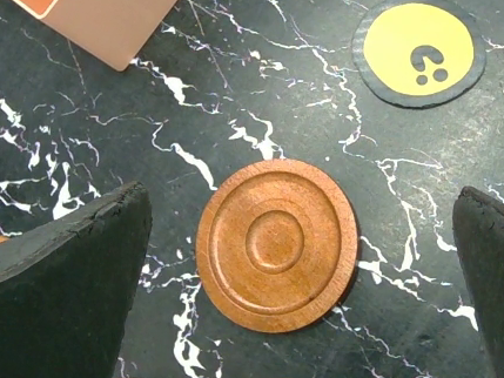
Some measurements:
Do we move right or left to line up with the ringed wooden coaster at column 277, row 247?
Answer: left
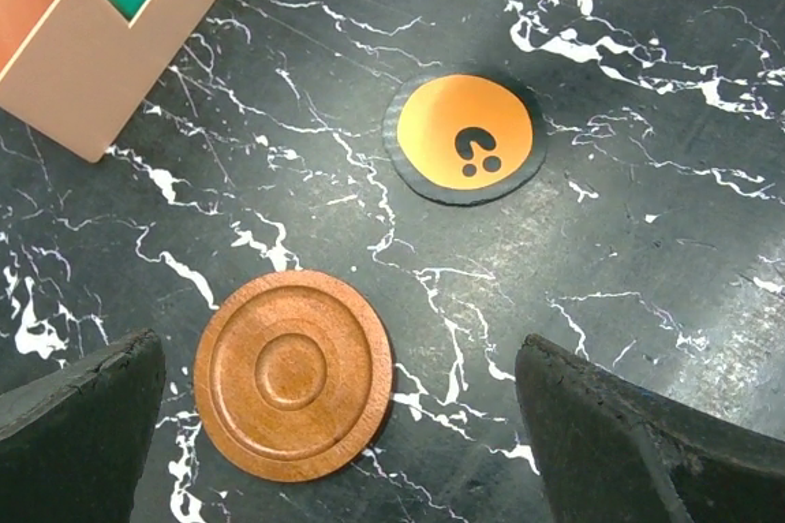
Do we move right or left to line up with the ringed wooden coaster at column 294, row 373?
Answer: left
